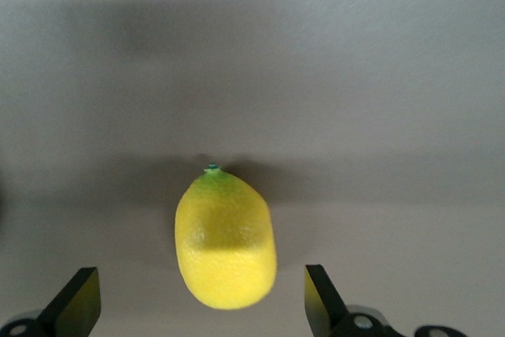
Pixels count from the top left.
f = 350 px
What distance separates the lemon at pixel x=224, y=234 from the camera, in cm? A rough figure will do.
19cm
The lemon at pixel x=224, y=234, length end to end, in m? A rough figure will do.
0.09m
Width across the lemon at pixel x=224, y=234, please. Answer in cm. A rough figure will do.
6cm
